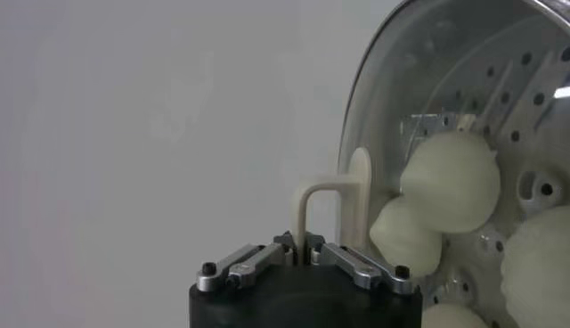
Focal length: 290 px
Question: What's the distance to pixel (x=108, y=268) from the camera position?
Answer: approximately 48.6 centimeters

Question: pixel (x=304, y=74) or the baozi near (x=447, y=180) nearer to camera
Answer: the baozi near (x=447, y=180)

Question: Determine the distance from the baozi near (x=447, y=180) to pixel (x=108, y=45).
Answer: approximately 48.2 centimeters

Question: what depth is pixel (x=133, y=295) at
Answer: approximately 49.8 centimeters

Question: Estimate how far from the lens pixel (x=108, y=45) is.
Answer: approximately 43.3 centimeters

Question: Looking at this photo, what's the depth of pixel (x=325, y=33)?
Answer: approximately 46.5 centimeters

